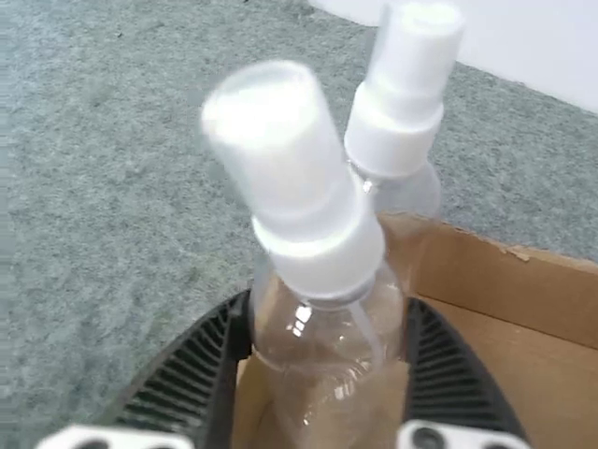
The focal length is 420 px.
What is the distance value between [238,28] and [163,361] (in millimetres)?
333

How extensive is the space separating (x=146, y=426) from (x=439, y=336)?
69 millimetres

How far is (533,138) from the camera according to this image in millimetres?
310

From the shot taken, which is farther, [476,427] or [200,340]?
[200,340]

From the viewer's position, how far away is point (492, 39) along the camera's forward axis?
0.324 m

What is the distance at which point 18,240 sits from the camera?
0.823 ft

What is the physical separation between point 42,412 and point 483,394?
0.197 metres

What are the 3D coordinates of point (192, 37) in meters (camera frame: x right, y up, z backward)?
(-0.085, 0.153, -0.352)

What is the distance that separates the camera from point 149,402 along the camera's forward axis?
0.088m

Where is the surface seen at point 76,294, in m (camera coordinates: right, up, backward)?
(-0.118, -0.038, -0.228)

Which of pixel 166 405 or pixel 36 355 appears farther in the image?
pixel 36 355

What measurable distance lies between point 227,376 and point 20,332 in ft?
0.547

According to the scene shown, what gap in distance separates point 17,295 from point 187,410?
0.189 metres

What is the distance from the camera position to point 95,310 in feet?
0.728

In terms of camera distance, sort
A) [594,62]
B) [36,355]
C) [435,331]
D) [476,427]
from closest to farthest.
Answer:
[476,427]
[435,331]
[36,355]
[594,62]

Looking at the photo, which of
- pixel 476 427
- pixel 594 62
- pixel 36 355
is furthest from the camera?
pixel 594 62

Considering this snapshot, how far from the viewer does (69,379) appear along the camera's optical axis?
0.202m

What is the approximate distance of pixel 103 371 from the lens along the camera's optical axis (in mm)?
203

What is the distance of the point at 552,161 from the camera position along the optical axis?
29.9cm

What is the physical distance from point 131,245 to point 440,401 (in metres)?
0.204

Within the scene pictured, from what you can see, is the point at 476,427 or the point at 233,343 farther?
the point at 233,343

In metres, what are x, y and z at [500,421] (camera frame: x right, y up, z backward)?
(0.038, -0.037, -0.078)

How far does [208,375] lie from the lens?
0.100 metres
